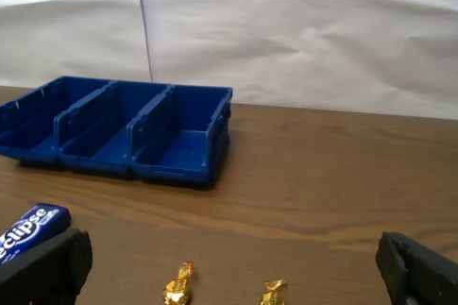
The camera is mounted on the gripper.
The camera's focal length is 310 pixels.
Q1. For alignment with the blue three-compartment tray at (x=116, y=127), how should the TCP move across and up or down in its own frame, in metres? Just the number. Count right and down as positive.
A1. (-0.201, 0.145)

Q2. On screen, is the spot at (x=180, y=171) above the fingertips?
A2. yes

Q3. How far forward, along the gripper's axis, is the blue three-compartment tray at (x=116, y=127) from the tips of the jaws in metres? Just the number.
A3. 0.367

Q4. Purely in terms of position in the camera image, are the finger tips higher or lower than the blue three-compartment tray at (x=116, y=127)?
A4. lower

